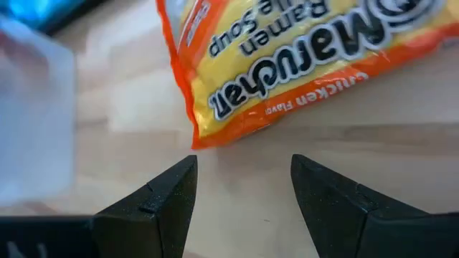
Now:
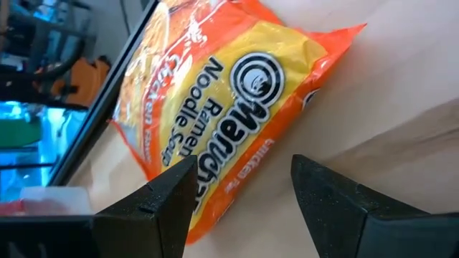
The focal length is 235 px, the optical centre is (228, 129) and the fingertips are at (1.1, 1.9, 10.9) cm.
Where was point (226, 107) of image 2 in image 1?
[334, 13]
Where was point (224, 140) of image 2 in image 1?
[305, 53]
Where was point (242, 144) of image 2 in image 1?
[324, 66]
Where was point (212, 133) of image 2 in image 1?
[295, 39]
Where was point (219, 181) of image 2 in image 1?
[265, 98]
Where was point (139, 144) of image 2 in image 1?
[185, 17]
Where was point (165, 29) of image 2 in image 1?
out of view
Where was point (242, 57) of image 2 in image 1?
out of view
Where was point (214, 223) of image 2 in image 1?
[230, 140]
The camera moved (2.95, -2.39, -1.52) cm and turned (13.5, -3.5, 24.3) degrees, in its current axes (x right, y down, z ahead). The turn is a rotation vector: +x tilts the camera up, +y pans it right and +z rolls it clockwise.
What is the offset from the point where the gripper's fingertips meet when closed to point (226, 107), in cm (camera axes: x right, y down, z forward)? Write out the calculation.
Match in image 1: (334, 13)
Lens distortion: small
Corrected for the turn = (334, 13) rotated by (-13.5, 3.5, -24.3) degrees = (297, 40)
Parallax in x = 297 - 226 = 71 px
Pixels from centre = 297 - 228 = 69 px
Depth = (focal length * move right - pixels from centre * move ahead) / parallax = (235 * 2.95 - 69 * (-1.52)) / 71 = (693.25 - (-104.88)) / 71 = 798.13 / 71 = 11.2 cm
Right of the camera = (x - centre x) * depth / focal length = (226 - 228) * 11.2 / 235 = -0.1 cm
Down from the camera = (y - centre y) * depth / focal length = (107 - 129) * 11.2 / 235 = -1.0 cm
From the fingertips = (right, down, depth) - fingertips = (-0.1, -1.0, 11.2) - (1.1, 1.9, 10.9) = (-1.2, -2.9, 0.3) cm
Would the fingertips close on that exact spot? no
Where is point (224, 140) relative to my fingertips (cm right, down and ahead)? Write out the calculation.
Match in image 1: (305, 53)
Lens distortion: small
Corrected for the turn = (305, 53) rotated by (-13.5, 3.5, -24.3) degrees = (290, 82)
Parallax in x = 290 - 224 = 66 px
Pixels from centre = 290 - 228 = 62 px
Depth = (focal length * move right - pixels from centre * move ahead) / parallax = (235 * 2.95 - 62 * (-1.52)) / 66 = (693.25 - (-94.24)) / 66 = 787.49 / 66 = 11.9 cm
Right of the camera = (x - centre x) * depth / focal length = (224 - 228) * 11.9 / 235 = -0.2 cm
Down from the camera = (y - centre y) * depth / focal length = (140 - 129) * 11.9 / 235 = 0.6 cm
From the fingertips = (right, down, depth) - fingertips = (-0.2, 0.6, 11.9) - (1.1, 1.9, 10.9) = (-1.3, -1.3, 1.0) cm
Would the fingertips close on that exact spot? maybe
